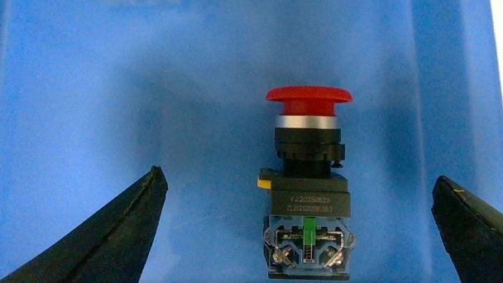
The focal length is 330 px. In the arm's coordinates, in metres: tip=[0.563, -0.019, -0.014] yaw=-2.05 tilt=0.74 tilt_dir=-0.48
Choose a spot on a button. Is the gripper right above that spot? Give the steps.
Button: pixel (307, 190)
Spot straight below the gripper: (285, 174)
Offset right in the image ~ 0.009 m
Offset up in the image ~ -0.006 m
Image right, in the arm's axes = (cos(yaw), sin(yaw)) = (cos(-2.05), sin(-2.05)) = (-0.461, -0.887)
Image up, in the arm's axes = (-sin(yaw), cos(yaw)) = (0.887, -0.461)
Move = offset right * image right + offset up * image up = 0.009 * (-0.461, -0.887) + (-0.006) * (0.887, -0.461) = (-0.009, -0.005) m
New position = tip + move = (0.563, -0.019) + (-0.009, -0.005) = (0.554, -0.024) m
Length of the move = sqrt((-0.009)**2 + (-0.005)**2) = 0.010 m
Lined up (within 0.02 m)? 0.010 < 0.02, so yes
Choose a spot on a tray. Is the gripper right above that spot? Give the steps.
Tray: pixel (206, 106)
Spot straight below the gripper: (285, 174)
Offset right in the image ~ -0.038 m
Offset up in the image ~ 0.034 m
Image right, in the arm's axes = (cos(yaw), sin(yaw)) = (cos(-2.05), sin(-2.05)) = (-0.461, -0.887)
Image up, in the arm's axes = (-sin(yaw), cos(yaw)) = (0.887, -0.461)
Move = offset right * image right + offset up * image up = -0.038 * (-0.461, -0.887) + 0.034 * (0.887, -0.461) = (0.048, 0.018) m
New position = tip + move = (0.563, -0.019) + (0.048, 0.018) = (0.611, -0.001) m
Length of the move = sqrt(0.048**2 + 0.018**2) = 0.051 m
Lined up (within 0.02 m)? 0.051 >= 0.02, so no
